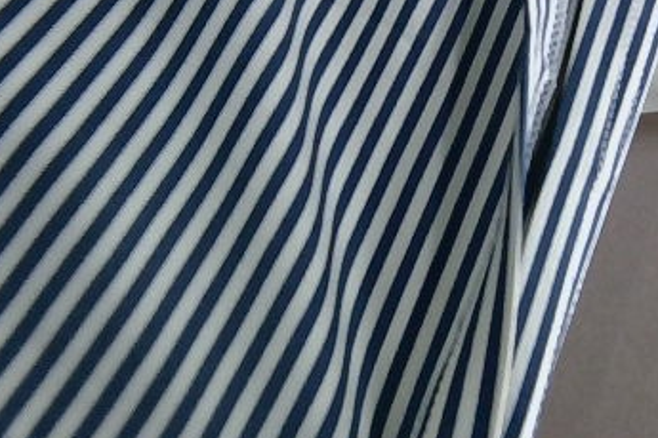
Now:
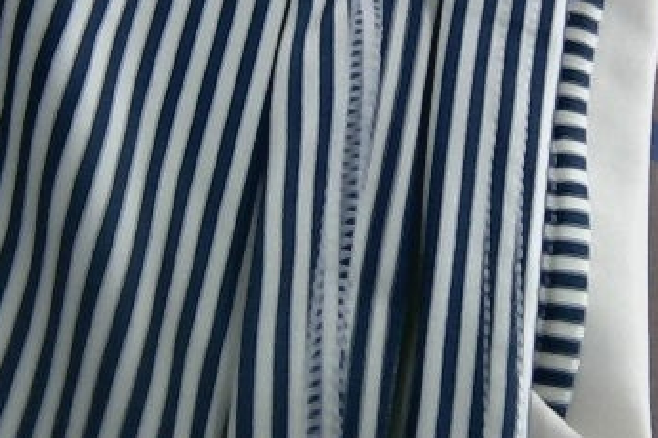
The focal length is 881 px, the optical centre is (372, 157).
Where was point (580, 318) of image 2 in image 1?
out of view
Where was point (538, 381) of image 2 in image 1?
out of view
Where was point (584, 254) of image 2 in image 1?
out of view
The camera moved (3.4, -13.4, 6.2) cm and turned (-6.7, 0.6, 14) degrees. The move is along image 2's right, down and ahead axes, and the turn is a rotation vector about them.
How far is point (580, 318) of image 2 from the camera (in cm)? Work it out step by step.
Match in image 1: out of view, so can't triangulate
Depth by eye ≈ 18.0 cm
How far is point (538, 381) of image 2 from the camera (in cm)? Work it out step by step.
Match in image 1: out of view, so can't triangulate
Depth by eye ≈ 17.6 cm
